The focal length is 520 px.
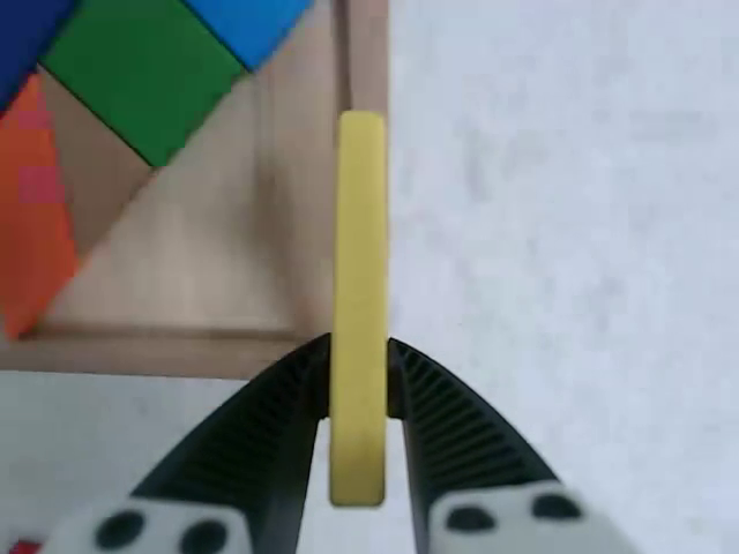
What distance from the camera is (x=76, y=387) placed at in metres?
0.17

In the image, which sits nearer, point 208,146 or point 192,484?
point 192,484

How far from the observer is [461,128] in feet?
0.46

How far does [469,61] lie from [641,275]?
7.8 cm

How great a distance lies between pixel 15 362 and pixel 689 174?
0.679ft

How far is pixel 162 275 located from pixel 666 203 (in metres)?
0.15

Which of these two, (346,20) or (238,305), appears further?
(238,305)

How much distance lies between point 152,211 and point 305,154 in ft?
0.16

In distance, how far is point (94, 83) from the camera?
0.13 m

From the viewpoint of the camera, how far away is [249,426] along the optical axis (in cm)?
9.6

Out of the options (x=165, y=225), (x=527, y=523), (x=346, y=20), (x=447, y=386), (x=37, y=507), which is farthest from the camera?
(x=37, y=507)

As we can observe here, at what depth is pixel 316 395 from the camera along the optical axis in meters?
0.11

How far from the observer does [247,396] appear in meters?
0.10

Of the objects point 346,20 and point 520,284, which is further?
point 520,284

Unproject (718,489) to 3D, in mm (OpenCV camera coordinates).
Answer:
(114, 72, 176)

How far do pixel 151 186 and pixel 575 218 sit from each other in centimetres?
11.9

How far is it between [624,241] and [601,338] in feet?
0.10

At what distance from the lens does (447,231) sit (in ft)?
0.49

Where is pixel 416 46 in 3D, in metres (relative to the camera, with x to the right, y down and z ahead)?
(0.009, -0.059, 0.133)

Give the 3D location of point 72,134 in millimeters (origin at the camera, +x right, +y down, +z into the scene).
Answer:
(-82, -38, 138)

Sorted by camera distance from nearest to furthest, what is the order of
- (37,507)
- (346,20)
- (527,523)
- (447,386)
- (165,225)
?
(527,523)
(447,386)
(346,20)
(165,225)
(37,507)

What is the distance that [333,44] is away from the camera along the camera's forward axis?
0.436 ft

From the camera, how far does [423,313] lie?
0.16 metres
